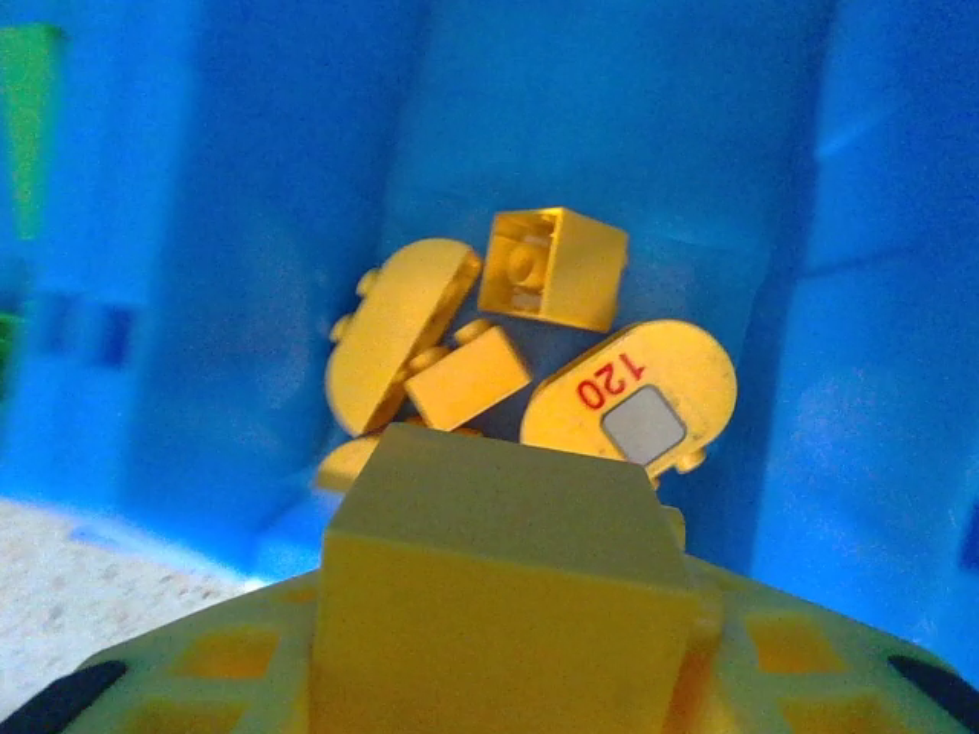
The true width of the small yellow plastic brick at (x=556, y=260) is 0.041 metres.
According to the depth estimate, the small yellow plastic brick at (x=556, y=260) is 0.164 metres from the camera.
